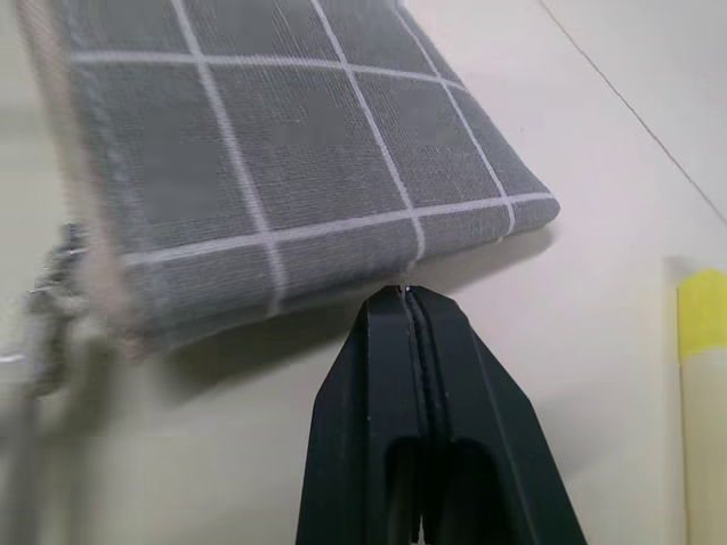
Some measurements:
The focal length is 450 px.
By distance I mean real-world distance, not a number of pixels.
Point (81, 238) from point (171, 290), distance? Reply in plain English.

The distance is about 1.7 cm.

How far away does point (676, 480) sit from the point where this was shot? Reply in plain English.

It's 11.9 cm away.

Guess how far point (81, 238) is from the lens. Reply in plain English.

Looks like 6.7 cm.

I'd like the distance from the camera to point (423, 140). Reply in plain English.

Somewhere near 10.8 cm.

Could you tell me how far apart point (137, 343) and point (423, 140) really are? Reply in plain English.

~7.6 cm

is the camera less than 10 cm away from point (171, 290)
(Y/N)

Y

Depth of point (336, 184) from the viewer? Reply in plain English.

I'd estimate 8.8 cm.

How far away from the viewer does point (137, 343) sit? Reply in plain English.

Around 6.5 cm.

